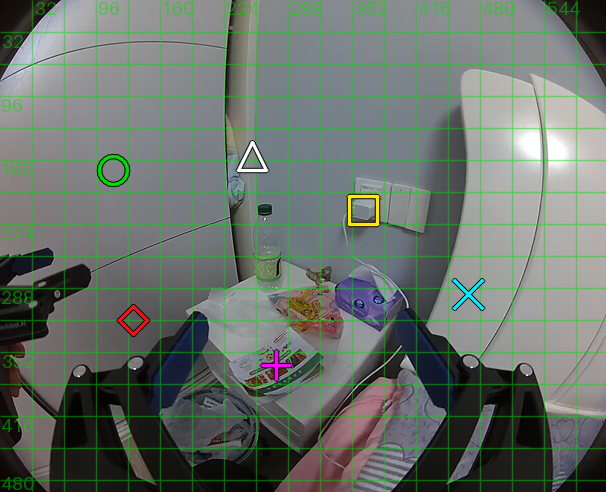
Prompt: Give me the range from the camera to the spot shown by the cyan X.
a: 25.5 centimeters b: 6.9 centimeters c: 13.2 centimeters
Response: a

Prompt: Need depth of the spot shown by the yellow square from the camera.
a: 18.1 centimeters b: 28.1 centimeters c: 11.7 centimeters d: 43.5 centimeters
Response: d

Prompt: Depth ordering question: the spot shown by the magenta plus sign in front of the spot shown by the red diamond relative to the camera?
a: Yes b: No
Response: a

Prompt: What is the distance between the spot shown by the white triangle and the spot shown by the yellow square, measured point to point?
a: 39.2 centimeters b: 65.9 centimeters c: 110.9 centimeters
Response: a

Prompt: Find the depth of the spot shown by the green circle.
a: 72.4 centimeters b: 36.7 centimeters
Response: b

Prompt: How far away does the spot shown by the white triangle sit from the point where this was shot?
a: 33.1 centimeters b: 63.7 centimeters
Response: b

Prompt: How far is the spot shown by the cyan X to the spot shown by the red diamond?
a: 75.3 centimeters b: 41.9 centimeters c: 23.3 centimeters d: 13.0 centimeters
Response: a

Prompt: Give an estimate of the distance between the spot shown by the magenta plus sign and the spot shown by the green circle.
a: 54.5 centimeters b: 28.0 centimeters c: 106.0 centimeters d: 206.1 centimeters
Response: a

